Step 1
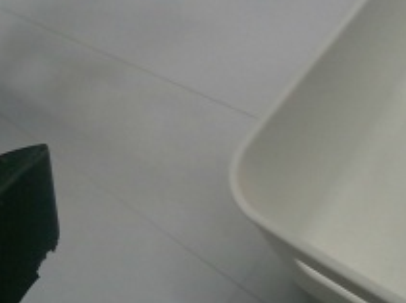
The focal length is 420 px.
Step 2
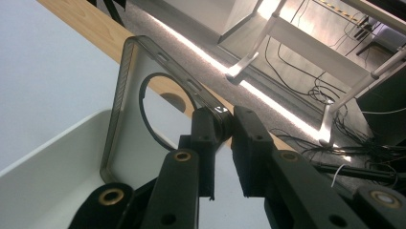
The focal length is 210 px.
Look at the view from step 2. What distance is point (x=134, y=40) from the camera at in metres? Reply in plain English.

Looks like 0.120 metres.

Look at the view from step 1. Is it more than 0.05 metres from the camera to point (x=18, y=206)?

yes

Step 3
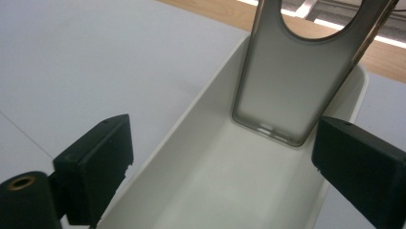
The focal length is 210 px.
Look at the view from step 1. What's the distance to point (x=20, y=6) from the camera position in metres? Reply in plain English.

It's 0.453 metres away.

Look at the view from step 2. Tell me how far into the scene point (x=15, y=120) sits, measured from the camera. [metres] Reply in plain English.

Point (x=15, y=120) sits about 0.228 metres away.

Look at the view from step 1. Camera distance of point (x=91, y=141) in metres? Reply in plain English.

That's 0.307 metres.

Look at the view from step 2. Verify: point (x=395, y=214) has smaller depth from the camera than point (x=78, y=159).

yes

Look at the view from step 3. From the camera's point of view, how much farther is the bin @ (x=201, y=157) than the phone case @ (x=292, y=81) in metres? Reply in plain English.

The bin @ (x=201, y=157) sits 0.031 metres further back.

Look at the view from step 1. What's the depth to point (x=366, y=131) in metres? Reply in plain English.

The depth is 0.234 metres.

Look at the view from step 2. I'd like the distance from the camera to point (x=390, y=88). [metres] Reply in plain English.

Looks like 1.405 metres.

